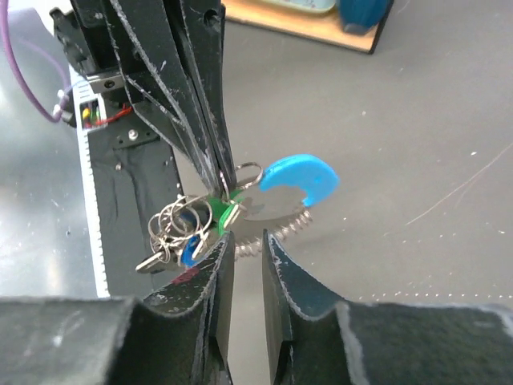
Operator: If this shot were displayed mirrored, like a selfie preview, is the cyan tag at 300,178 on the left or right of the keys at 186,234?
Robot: left
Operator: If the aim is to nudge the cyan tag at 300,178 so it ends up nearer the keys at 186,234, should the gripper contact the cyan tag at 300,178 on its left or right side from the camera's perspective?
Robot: right
